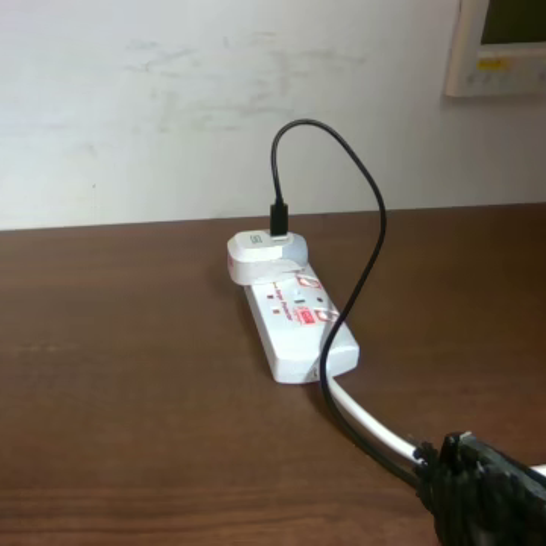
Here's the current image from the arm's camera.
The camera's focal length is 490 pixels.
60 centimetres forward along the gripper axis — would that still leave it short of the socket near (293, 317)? nope
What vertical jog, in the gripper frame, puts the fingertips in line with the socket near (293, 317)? down by 12.2 centimetres
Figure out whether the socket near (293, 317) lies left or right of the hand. right
